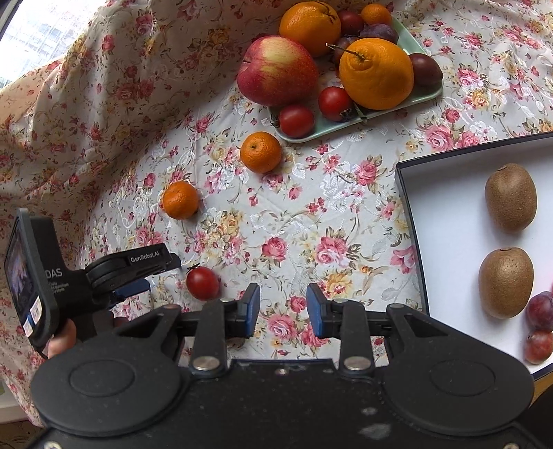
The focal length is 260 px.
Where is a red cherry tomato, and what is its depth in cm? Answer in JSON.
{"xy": [202, 282], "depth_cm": 24.3}
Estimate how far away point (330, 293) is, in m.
0.223
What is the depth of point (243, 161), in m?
0.243
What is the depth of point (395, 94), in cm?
18.1
